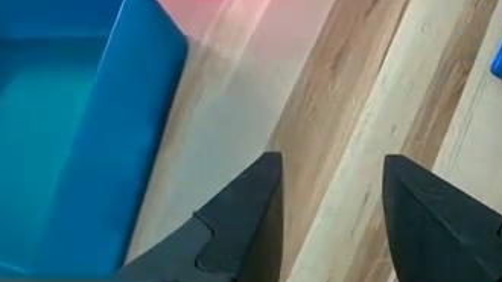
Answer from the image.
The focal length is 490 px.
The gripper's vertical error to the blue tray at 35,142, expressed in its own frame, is 9.4 centimetres down.
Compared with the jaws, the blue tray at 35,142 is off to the left.
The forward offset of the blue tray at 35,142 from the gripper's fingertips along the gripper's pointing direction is 21.6 centimetres.
